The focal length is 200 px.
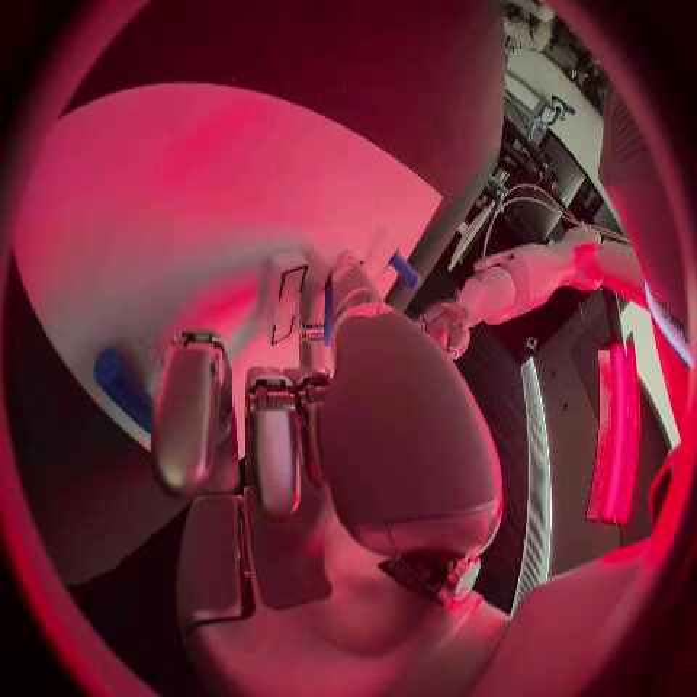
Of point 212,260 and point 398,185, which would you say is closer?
point 212,260

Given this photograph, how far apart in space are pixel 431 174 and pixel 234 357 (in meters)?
0.257

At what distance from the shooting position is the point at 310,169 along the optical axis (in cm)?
8.3

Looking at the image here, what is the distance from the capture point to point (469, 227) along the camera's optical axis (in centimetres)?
123.9

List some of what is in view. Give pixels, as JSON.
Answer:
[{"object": "block", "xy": [121, 389]}]

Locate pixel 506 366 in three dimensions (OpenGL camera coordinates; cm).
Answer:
(176.1, -17.5, -171.6)

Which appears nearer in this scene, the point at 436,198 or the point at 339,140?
the point at 339,140

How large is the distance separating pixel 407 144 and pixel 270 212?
0.123 m

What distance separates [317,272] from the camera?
14.4 centimetres

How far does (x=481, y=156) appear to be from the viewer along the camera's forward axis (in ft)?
0.893

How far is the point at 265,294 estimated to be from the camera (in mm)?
117

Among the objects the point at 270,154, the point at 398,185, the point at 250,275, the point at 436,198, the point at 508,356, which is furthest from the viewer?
the point at 508,356

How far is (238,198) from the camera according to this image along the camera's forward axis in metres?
0.066

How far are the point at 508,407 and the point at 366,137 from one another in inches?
83.23

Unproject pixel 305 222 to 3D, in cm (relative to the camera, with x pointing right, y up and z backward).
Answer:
(-2.3, 5.8, -10.5)

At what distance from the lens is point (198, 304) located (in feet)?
0.268

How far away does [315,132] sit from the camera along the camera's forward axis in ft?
0.230

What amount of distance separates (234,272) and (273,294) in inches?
1.21
